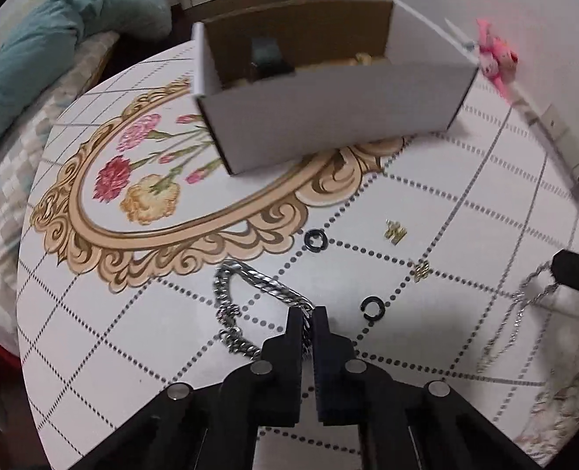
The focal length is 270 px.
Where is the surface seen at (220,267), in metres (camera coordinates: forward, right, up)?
(0.156, -0.041, -0.019)

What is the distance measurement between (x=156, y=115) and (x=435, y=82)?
236mm

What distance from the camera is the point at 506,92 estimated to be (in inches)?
19.40

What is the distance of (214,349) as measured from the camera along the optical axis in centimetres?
13.8

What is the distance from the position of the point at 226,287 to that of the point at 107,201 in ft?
0.438

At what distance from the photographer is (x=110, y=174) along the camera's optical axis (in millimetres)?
195

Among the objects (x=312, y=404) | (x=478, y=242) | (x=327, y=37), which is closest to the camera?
(x=312, y=404)

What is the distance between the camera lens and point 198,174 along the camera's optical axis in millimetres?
183

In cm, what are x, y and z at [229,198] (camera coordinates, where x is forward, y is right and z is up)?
(17.3, -4.0, 2.4)

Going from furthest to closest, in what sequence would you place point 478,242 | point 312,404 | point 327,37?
point 327,37 > point 478,242 > point 312,404

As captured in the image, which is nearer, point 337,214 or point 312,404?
point 312,404

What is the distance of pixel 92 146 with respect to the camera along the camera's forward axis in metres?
0.215

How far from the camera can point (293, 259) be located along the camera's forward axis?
15.4 centimetres

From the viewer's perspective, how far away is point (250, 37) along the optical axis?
0.599 feet

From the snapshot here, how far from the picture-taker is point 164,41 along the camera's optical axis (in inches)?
45.02

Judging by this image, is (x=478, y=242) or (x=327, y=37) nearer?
(x=478, y=242)

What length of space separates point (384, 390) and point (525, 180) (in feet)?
0.720

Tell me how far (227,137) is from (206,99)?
32mm

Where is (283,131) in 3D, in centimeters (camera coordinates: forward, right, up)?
(15.3, -0.4, 6.2)

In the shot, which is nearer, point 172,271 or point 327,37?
point 172,271

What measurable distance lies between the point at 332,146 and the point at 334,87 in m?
0.052

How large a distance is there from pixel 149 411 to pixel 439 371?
145 mm

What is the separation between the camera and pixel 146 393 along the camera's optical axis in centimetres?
12.9
